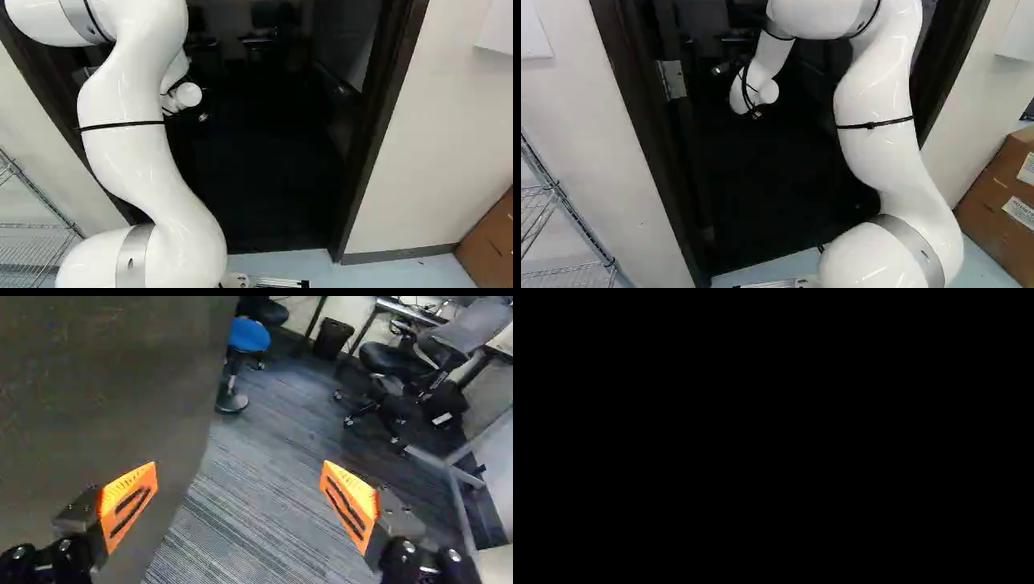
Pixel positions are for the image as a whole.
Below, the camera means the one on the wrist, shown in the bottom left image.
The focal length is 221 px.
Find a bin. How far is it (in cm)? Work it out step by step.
Position in the image: (334, 338)
Opposite edges: (317, 336), (344, 344)
Span in the image = sqrt((344 - 317)**2 + (344 - 336)**2) = 28 px
Physical span ~ 31.3 cm
Distance = focal length * physical span / span in the image = 221 * 31.3 / 28 = 247.0 cm
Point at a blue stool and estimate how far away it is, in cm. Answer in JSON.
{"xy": [248, 335], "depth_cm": 123.8}
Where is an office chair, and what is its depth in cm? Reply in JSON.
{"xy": [398, 362], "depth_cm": 152.7}
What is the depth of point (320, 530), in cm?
107.8
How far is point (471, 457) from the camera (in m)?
1.693
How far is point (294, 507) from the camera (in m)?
1.133
